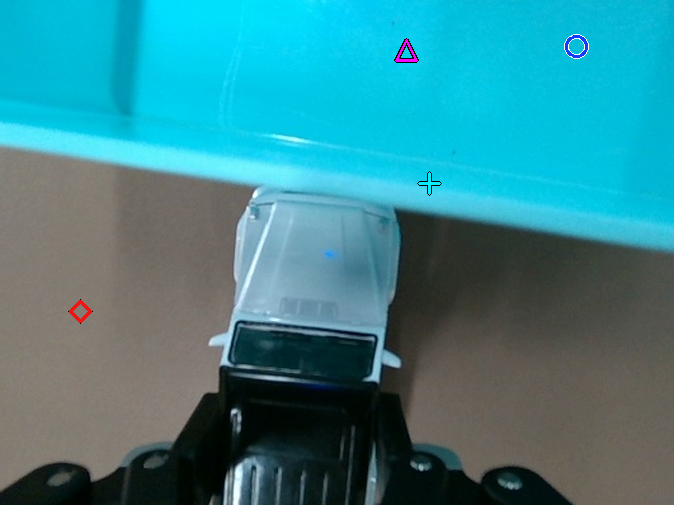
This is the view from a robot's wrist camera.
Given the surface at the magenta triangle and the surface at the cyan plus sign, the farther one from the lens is the surface at the magenta triangle.
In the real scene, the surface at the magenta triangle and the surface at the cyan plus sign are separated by 2.2 inches, point to point.
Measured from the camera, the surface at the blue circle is 6.6 inches away.
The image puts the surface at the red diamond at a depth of 7.7 inches.
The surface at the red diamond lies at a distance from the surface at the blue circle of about 8.3 inches.
